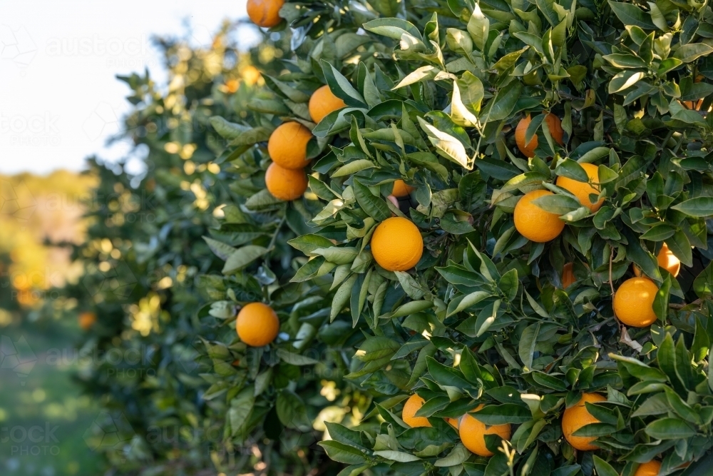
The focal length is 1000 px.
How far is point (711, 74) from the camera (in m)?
1.520
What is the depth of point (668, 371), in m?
1.343
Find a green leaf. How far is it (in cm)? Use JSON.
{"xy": [503, 414], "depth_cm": 144.1}
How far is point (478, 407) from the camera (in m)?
1.489
